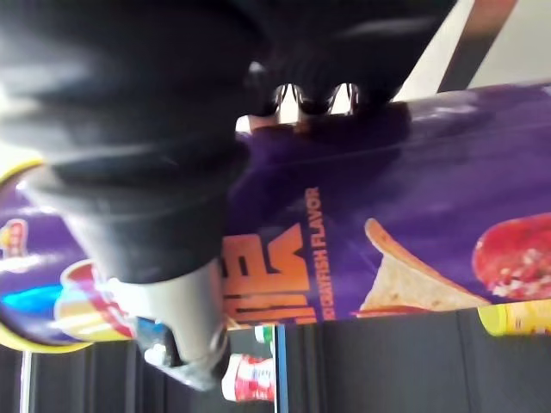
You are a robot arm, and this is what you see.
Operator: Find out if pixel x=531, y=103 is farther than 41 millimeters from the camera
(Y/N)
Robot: Y
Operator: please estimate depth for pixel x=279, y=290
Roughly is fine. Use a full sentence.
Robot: Pixel x=279, y=290 has a depth from the camera of 86 millimeters.
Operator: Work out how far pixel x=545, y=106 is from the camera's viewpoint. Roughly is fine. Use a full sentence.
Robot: Measured from the camera, pixel x=545, y=106 is 79 millimeters away.
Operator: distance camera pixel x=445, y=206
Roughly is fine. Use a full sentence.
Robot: Seen from the camera, pixel x=445, y=206 lies at a depth of 77 millimeters.
